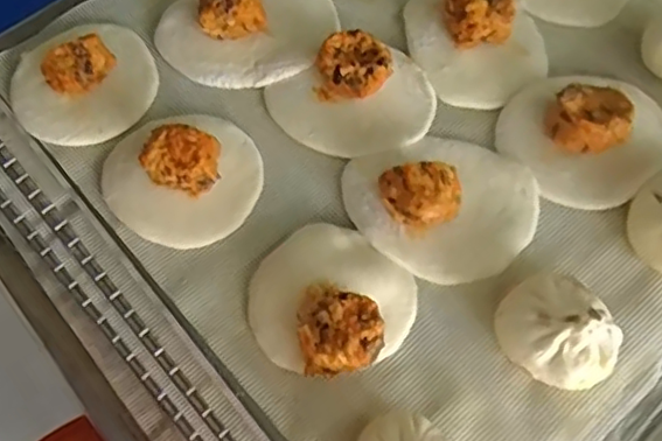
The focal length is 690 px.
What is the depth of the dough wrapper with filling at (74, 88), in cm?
42.6
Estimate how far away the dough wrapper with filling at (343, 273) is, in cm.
36.2
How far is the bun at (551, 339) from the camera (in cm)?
34.8
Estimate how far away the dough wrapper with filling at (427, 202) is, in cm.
38.4
